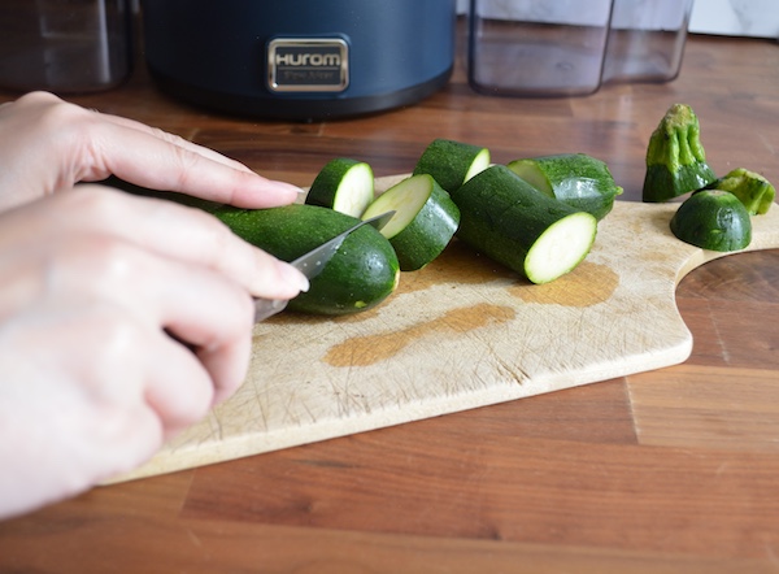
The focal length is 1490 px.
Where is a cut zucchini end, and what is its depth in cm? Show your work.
Pixel: (713, 221)
Edges: (674, 216), (751, 227)
Apparent size = sqrt((751 - 674)^2 + (227 - 216)^2) = 78 px
True size: about 4.1 cm
Distance = focal length * true size / apparent size = 1490 * 4.1 / 78 = 78.3 cm
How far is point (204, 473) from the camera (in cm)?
61.2
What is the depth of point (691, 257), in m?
0.778
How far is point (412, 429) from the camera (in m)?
0.639
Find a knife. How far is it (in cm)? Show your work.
Pixel: (314, 264)
Edges: (255, 314), (394, 212)
Apparent size = sqrt((394 - 255)^2 + (314 - 212)^2) = 172 px
True size: about 7.7 cm
Distance = focal length * true size / apparent size = 1490 * 7.7 / 172 = 66.7 cm
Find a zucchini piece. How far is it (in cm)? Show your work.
Pixel: (340, 273)
Edges: (222, 207), (392, 291)
Apparent size = sqrt((392 - 222)^2 + (291 - 207)^2) = 190 px
True size: about 8.8 cm
Distance = focal length * true size / apparent size = 1490 * 8.8 / 190 = 69.0 cm
